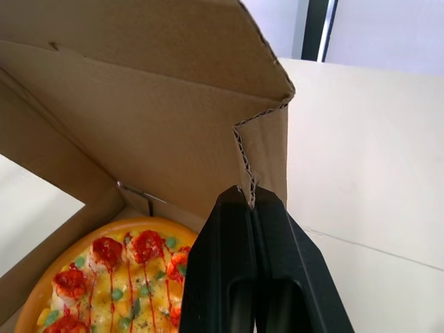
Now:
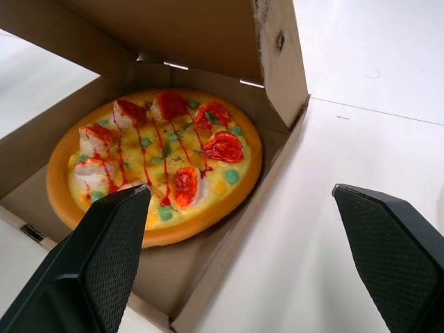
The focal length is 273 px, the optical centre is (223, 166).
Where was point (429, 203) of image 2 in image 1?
out of view
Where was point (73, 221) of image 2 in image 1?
out of view
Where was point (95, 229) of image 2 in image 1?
on the gripper
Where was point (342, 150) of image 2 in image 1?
hidden
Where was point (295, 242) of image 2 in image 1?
out of view
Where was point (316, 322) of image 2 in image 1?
out of view
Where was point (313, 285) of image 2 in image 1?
out of view
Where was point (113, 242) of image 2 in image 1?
on the gripper
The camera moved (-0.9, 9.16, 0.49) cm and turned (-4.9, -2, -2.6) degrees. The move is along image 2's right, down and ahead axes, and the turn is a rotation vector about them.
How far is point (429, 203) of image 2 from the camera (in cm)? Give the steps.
Match in image 1: out of view, so can't triangulate
Depth by eye: about 18.8 cm
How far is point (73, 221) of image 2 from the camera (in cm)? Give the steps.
Match in image 1: out of view, so can't triangulate
Depth by eye: about 18.1 cm
